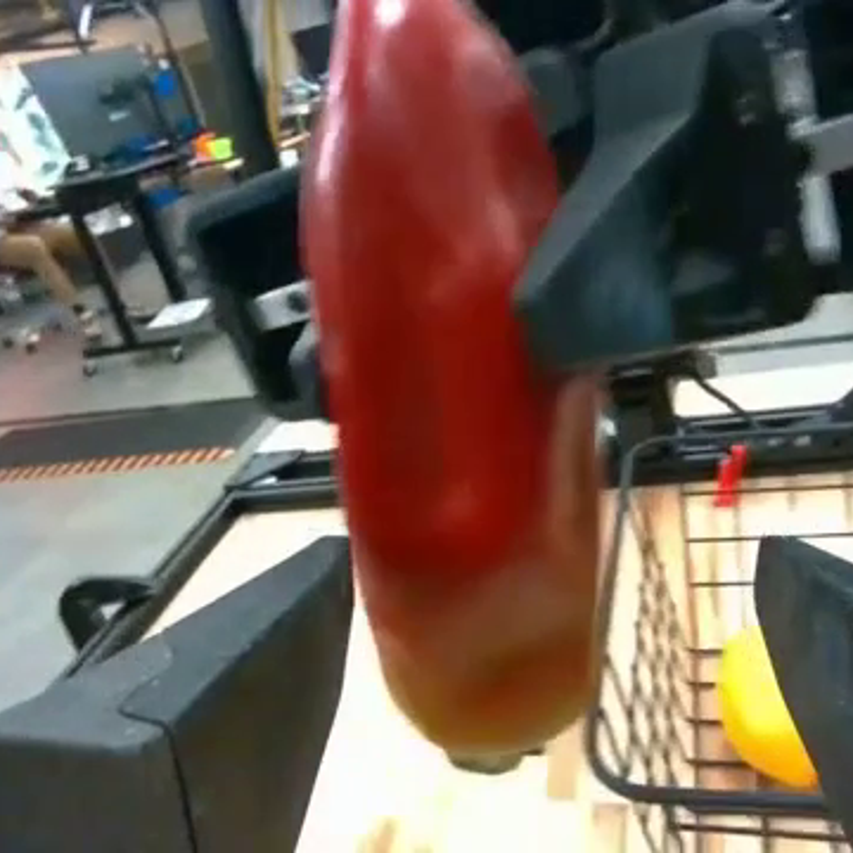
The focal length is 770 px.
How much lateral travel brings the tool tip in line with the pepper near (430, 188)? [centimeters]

left: 1.7 cm

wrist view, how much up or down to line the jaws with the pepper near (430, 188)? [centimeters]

up: 5.1 cm

